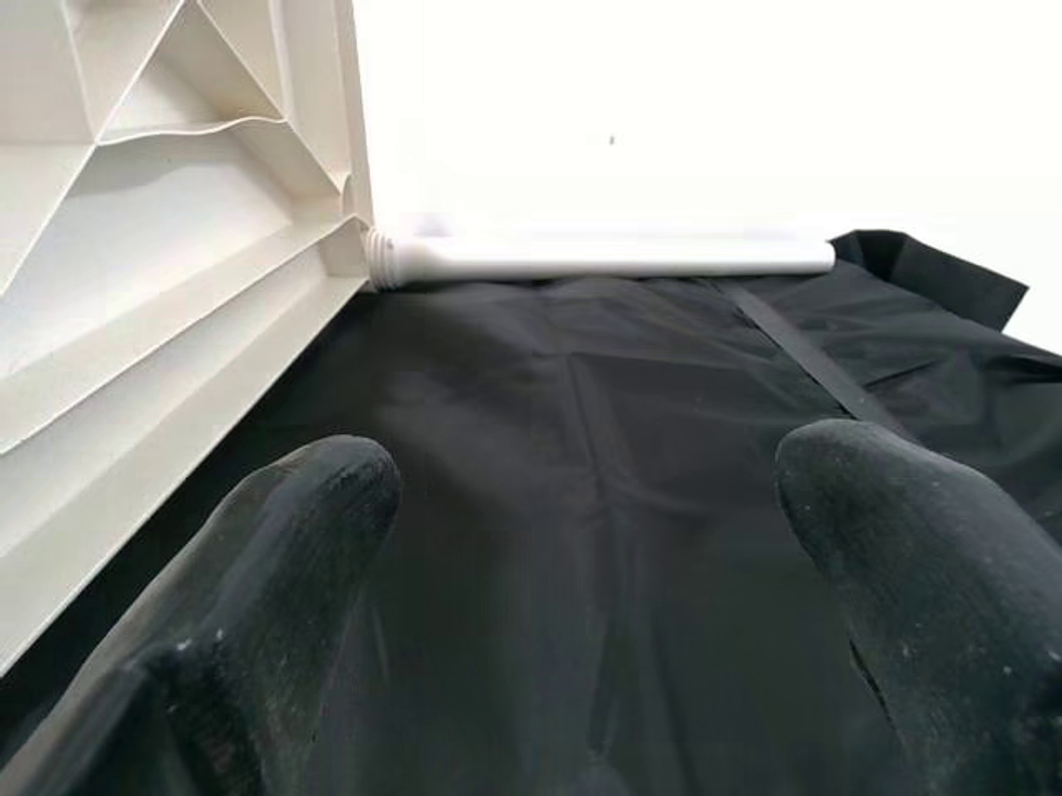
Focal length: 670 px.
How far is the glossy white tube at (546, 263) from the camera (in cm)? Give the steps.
Actual span ≈ 37.5 cm
Edge pixels: (368, 259), (826, 271)
Span in the image = √((826 - 368)² + (271 - 259)²) = 458 px
Depth = focal length × actual span / span in the image = 670 × 37.5 / 458 = 54.9 cm
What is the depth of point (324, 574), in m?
0.08
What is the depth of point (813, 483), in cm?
9.1
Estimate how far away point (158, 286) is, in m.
0.29
